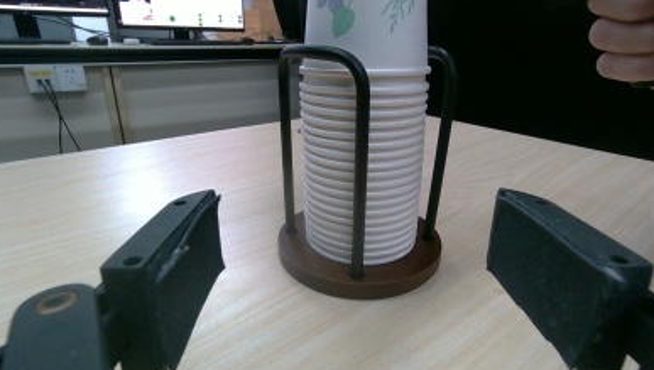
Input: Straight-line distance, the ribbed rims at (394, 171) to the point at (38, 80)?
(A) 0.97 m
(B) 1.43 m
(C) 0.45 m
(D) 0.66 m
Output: B
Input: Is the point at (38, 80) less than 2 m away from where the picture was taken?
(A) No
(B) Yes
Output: B
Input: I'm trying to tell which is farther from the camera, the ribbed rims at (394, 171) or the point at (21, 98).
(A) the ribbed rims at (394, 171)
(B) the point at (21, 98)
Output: B
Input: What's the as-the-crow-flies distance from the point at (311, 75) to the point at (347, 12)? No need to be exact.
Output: 0.04 m.
